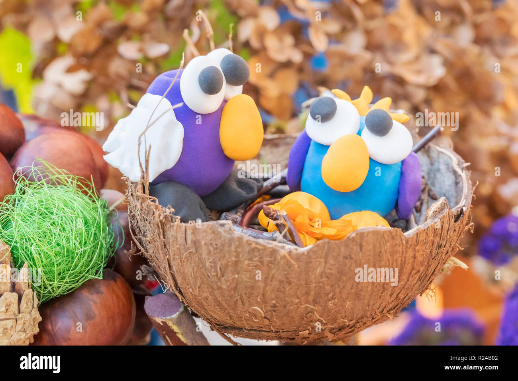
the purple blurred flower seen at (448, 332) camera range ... 31.0 cm
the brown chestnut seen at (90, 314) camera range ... 21.0 cm
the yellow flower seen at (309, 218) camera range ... 21.7 cm
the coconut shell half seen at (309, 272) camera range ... 18.7 cm
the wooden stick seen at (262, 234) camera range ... 20.7 cm
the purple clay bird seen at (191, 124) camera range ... 21.2 cm
